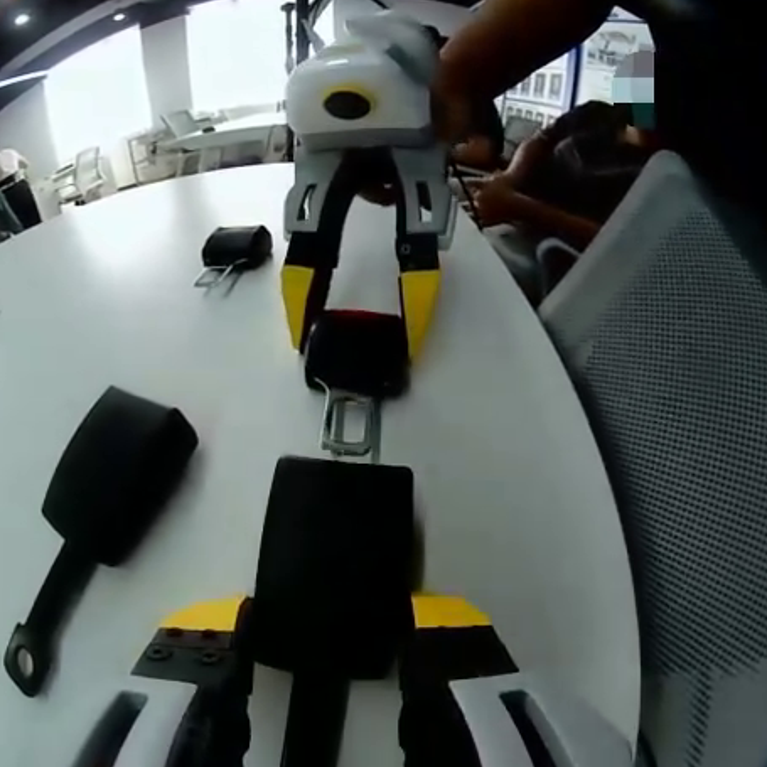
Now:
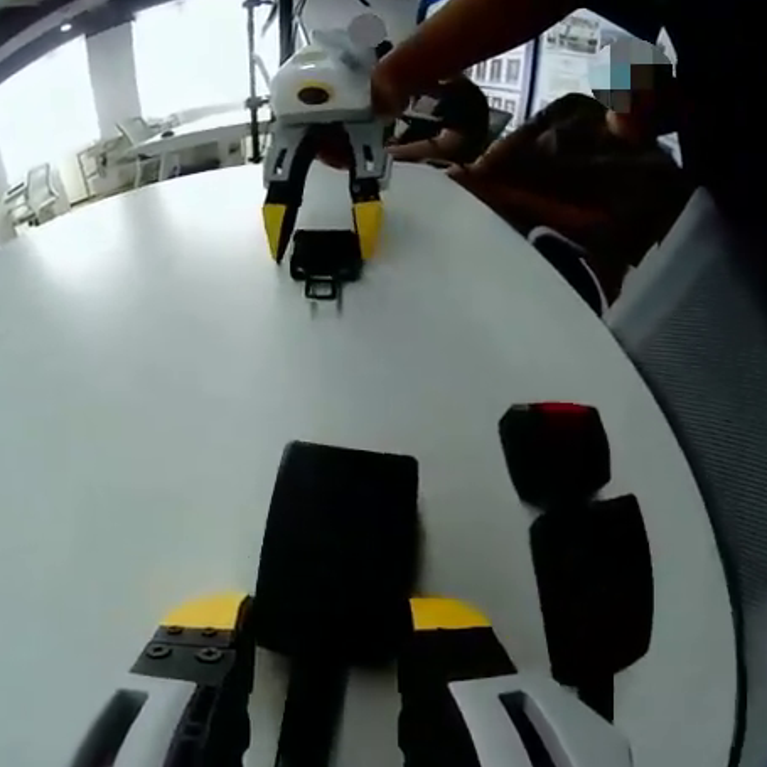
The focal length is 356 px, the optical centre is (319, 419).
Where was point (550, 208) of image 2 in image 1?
[560, 218]
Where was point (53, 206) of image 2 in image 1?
[100, 189]
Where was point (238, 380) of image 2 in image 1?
[131, 341]
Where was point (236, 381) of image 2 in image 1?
[129, 342]
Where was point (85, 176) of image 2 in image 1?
[134, 162]
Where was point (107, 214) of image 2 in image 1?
[116, 205]
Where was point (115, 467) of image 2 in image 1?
[37, 397]
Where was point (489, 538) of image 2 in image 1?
[255, 490]
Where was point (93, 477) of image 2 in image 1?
[24, 403]
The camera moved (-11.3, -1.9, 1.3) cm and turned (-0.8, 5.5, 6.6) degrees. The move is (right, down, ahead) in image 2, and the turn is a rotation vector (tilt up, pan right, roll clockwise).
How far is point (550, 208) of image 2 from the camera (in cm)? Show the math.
Same point in image 1: (560, 218)
Lens distortion: too large to triangulate
Estimated depth: about 59.5 cm
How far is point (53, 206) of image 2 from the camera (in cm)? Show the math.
Same point in image 1: (100, 189)
Lens distortion: too large to triangulate
Estimated depth: about 210.6 cm
